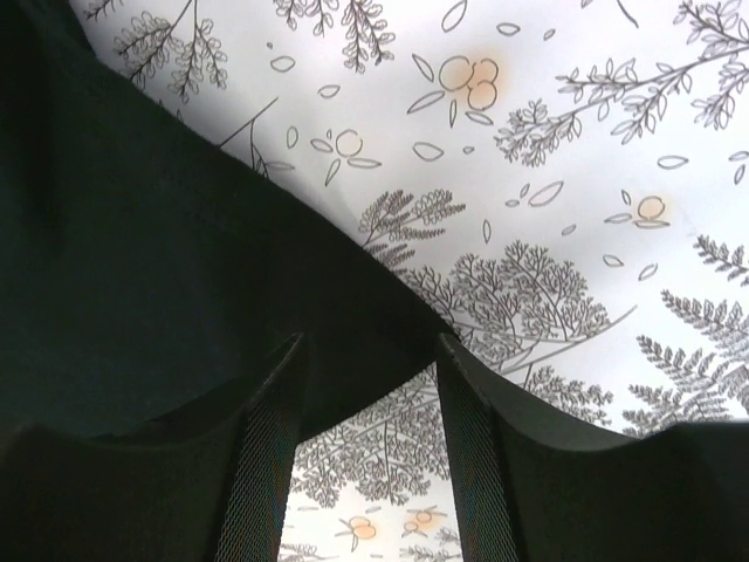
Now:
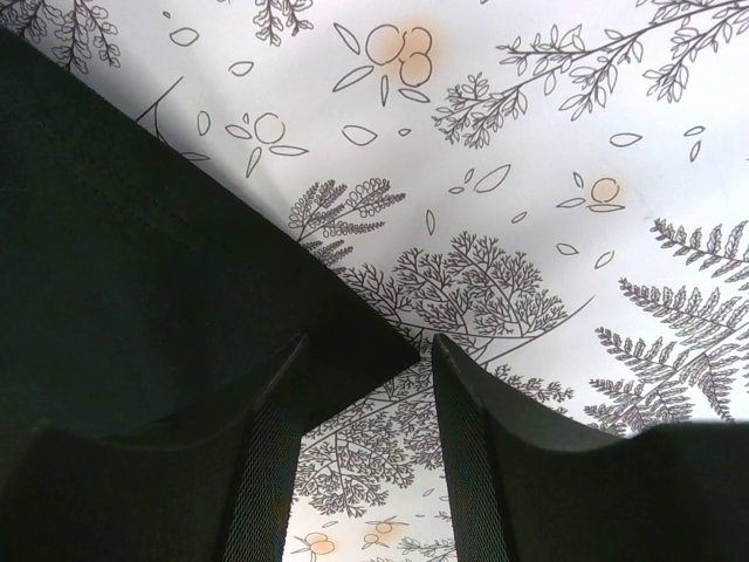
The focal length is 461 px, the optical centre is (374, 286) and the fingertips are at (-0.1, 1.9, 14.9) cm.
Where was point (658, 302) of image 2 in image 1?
[699, 314]
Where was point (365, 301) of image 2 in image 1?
[423, 301]
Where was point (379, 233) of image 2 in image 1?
[440, 239]
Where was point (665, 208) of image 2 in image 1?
[708, 226]
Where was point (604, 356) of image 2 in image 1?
[644, 363]
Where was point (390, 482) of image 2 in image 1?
[433, 473]
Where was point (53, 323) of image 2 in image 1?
[146, 306]
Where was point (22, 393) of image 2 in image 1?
[114, 368]
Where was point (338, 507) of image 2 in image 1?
[382, 494]
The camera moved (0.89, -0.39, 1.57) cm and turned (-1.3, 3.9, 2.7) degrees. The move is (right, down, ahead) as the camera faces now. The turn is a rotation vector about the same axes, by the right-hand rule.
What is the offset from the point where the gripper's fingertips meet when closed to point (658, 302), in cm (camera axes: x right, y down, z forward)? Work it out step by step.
Match in image 1: (699, 314)
Lens distortion: small
Corrected for the turn = (699, 314) rotated by (1.3, -3.9, -2.7) degrees = (655, 289)
Shift in y = 289 - 302 = -13 px
Pixels from centre = 289 - 286 = 3 px
Depth = (focal length * move down - pixels from centre * move ahead) / shift = (461 * (-0.39) - 3 * 1.57) / (-13) = (-179.79 - 4.71) / (-13) = -184.5 / (-13) = 14.2 cm
Right of the camera = (x - centre x) * depth / focal length = (658 - 374) * 14.2 / 461 = 8.7 cm
Down from the camera = (y - centre y) * depth / focal length = (302 - 286) * 14.2 / 461 = 0.5 cm
From the fingertips = (right, down, depth) - fingertips = (8.7, 0.5, 14.2) - (-0.1, 1.9, 14.9) = (8.8, -1.4, -0.7) cm
Would the fingertips close on that exact spot? no
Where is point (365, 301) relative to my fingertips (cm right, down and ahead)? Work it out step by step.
Match in image 1: (423, 301)
Lens distortion: small
Corrected for the turn = (423, 301) rotated by (1.3, -3.9, -2.7) degrees = (392, 289)
Shift in x = 392 - 365 = 27 px
Pixels from centre = 392 - 374 = 18 px
Depth = (focal length * move right - pixels from centre * move ahead) / shift = (461 * 0.89 - 18 * 1.57) / 27 = (410.29 - 28.26) / 27 = 382.03 / 27 = 14.1 cm
Right of the camera = (x - centre x) * depth / focal length = (365 - 374) * 14.1 / 461 = -0.3 cm
Down from the camera = (y - centre y) * depth / focal length = (301 - 286) * 14.1 / 461 = 0.5 cm
From the fingertips = (right, down, depth) - fingertips = (-0.3, 0.5, 14.1) - (-0.1, 1.9, 14.9) = (-0.2, -1.4, -0.8) cm
Would the fingertips close on that exact spot? maybe
